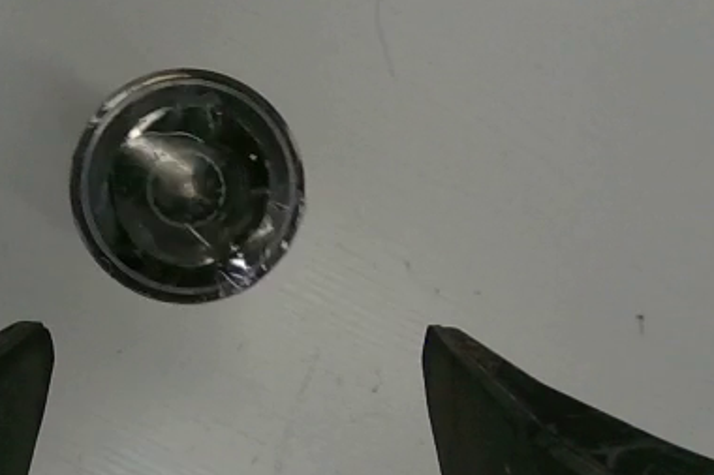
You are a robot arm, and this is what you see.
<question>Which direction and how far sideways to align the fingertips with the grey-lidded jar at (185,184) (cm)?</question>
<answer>1.5 cm left</answer>
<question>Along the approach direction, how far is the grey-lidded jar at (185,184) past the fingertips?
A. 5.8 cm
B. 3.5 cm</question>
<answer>A</answer>
